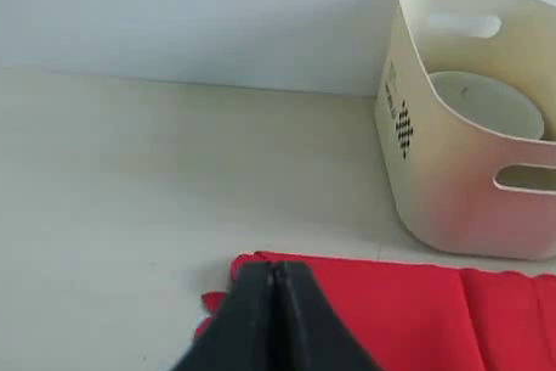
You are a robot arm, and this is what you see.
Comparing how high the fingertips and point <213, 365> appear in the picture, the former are higher.
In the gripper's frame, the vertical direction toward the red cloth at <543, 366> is down.
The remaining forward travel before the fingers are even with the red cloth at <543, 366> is 0.25 metres.
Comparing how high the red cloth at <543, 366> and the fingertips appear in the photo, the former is lower.
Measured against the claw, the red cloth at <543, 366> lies right.
